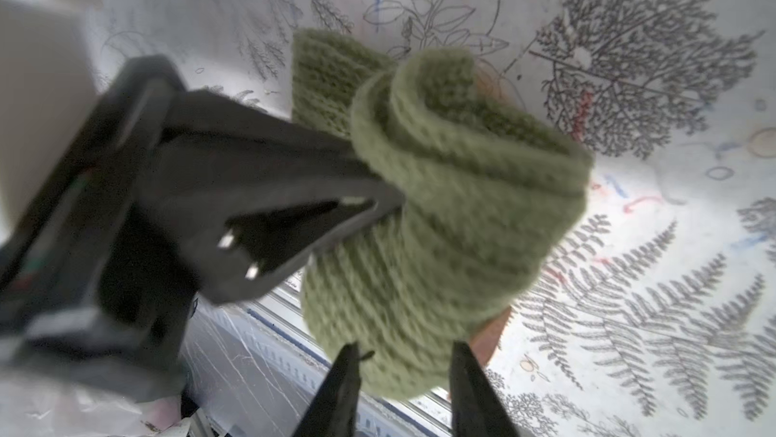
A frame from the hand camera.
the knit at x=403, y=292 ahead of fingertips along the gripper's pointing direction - 1.9 centimeters.
